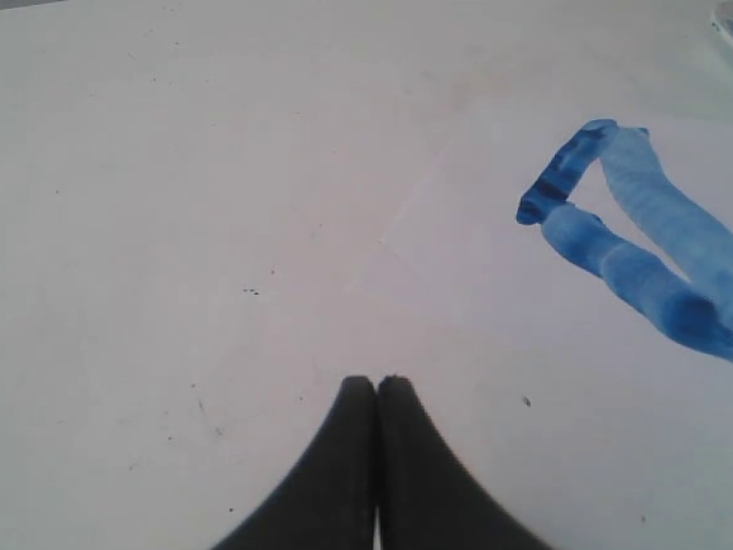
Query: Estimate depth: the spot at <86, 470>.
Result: Approximately 0.251 m.
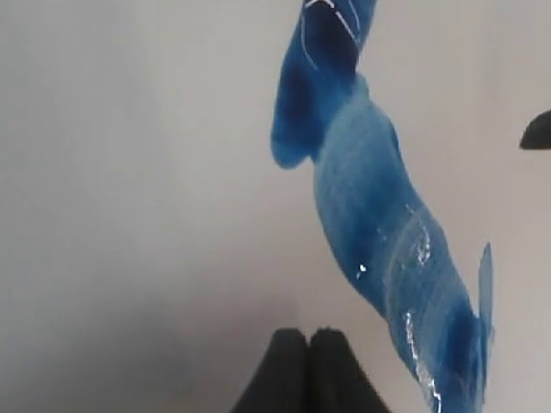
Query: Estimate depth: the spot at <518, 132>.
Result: Approximately 0.218 m.
